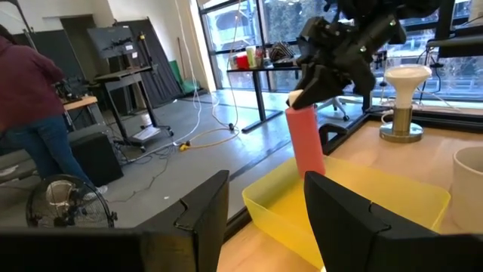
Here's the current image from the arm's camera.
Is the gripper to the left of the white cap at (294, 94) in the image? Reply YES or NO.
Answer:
YES
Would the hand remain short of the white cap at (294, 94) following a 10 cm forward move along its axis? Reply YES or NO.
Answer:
YES
